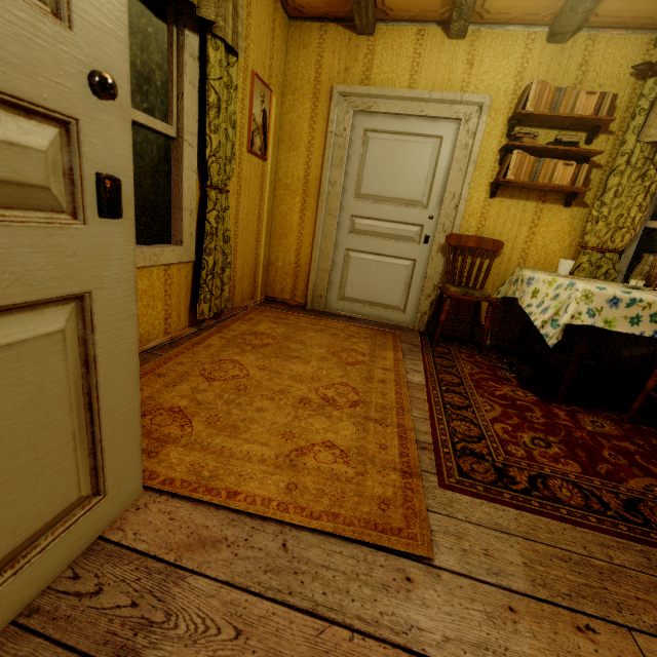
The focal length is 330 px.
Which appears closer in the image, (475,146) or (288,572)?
(288,572)

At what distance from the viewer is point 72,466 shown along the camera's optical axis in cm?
84

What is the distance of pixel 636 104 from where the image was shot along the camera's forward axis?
278cm

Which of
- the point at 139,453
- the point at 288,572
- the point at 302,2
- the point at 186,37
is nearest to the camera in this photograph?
the point at 288,572

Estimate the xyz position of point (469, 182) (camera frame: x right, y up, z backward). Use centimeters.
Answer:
(140, 146, -327)

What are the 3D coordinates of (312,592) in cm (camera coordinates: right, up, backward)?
(-5, -76, -94)

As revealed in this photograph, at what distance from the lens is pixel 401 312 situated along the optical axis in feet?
12.7

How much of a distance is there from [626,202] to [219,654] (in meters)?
4.13

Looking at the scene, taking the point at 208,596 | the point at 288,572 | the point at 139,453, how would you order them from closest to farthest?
the point at 208,596 < the point at 288,572 < the point at 139,453

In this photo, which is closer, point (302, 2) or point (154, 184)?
point (154, 184)

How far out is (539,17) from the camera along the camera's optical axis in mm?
2799

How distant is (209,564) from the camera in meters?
0.98

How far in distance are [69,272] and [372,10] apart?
3607 millimetres

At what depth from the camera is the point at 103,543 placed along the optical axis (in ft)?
3.24

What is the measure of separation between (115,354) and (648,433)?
301 centimetres

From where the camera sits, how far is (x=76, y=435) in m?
0.84

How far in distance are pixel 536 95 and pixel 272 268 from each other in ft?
9.93

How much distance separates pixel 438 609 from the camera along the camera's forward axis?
946 millimetres

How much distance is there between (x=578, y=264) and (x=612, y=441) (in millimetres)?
1912

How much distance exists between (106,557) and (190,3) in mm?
2865

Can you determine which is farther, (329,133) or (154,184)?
(329,133)

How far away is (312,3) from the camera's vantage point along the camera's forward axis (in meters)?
3.04

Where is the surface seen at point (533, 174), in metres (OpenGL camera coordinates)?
(1.86, 1.40, -2.98)
